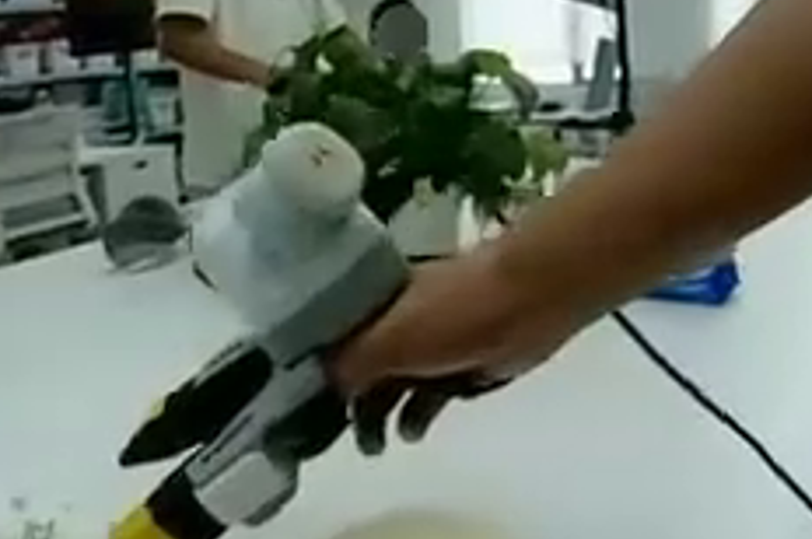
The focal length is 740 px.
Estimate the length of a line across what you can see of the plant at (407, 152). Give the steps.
Actual span ≈ 18.2 cm
Edge pixels: (398, 207), (423, 62)
Apparent span = √((423 - 398)² + (207 - 62)²) = 147 px
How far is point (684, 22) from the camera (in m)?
4.742
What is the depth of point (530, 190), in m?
0.870
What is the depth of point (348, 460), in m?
0.511
